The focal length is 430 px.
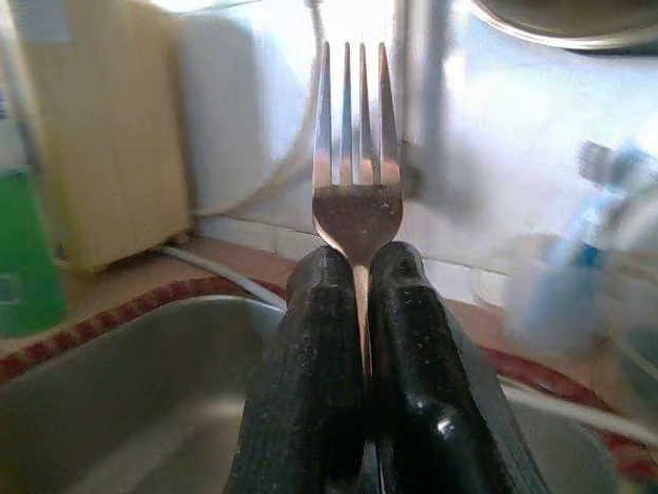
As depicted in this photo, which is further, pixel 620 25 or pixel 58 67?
pixel 58 67

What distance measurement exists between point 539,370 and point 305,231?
0.873 feet

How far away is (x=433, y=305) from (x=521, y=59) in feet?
1.01

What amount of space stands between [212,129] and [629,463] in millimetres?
476

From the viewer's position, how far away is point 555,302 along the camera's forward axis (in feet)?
0.93

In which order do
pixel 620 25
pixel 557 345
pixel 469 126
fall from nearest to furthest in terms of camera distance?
pixel 620 25
pixel 557 345
pixel 469 126

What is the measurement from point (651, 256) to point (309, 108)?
307 millimetres

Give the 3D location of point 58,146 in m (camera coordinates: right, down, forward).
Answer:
(-0.242, -0.090, 0.375)

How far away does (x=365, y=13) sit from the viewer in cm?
36.3

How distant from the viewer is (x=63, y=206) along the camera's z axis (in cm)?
38.5

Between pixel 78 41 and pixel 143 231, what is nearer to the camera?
pixel 78 41

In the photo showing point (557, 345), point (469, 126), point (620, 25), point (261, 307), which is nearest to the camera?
point (620, 25)

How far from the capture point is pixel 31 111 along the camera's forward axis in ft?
1.17

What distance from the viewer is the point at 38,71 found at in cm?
35.4

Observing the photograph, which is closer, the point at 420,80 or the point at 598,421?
the point at 598,421

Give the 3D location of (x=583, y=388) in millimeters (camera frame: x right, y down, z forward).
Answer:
(167, 93, 278)

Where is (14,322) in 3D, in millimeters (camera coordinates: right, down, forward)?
(-255, 61, 341)

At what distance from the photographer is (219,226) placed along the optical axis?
539mm

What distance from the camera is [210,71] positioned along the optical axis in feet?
1.56

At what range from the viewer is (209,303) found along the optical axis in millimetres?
426

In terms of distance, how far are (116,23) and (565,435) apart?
1.652ft

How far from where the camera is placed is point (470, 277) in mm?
380

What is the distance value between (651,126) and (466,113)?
0.403 feet
